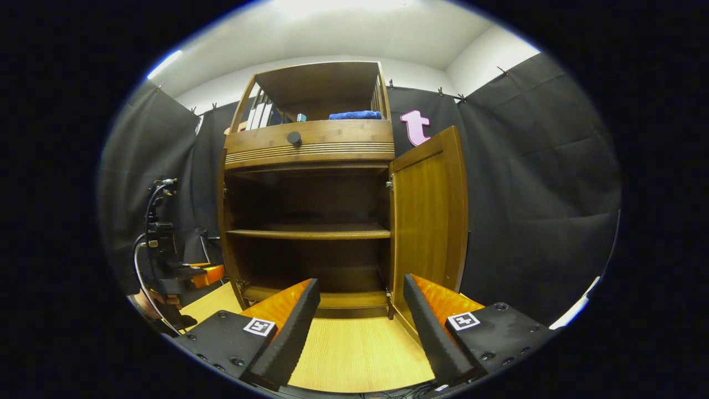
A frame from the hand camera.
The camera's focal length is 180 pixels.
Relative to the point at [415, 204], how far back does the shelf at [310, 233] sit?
Along the viewing axis, the shelf at [310, 233] lies beyond the point at [415, 204] by 14.1 centimeters.
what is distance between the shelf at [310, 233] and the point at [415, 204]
The Euclidean distance from the shelf at [310, 233] to the point at [415, 204] measures 30.1 centimeters.
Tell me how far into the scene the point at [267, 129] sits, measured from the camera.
The distance between the lens and the point at [267, 129] is 43.1 centimeters.
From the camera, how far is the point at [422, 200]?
Seen from the camera, the point at [422, 200] lies at a depth of 31.8 centimeters.
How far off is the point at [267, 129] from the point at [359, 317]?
The straight-line distance between the point at [359, 317] and the point at [267, 129] is 74.9 centimeters.
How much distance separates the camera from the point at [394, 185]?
From the viewpoint of this photo, the point at [394, 185] is 44.6 centimeters away.
